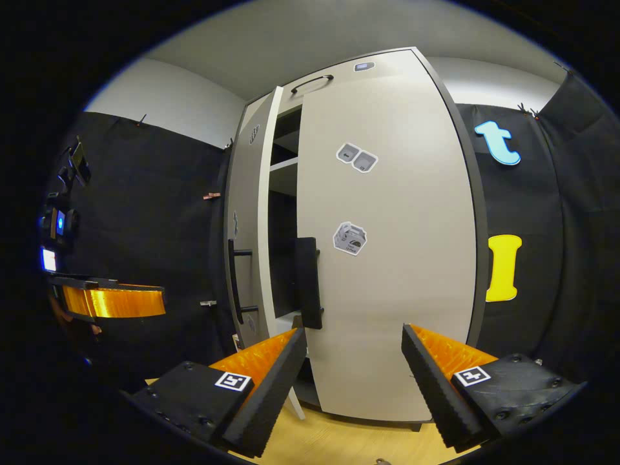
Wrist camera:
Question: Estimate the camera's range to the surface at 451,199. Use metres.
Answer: 0.212

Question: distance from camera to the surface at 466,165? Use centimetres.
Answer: 20.6

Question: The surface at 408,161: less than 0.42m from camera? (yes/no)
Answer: Yes

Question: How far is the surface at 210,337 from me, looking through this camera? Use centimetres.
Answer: 84.1

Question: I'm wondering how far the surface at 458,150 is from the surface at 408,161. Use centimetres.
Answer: 7.9

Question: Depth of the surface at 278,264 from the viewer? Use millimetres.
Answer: 618

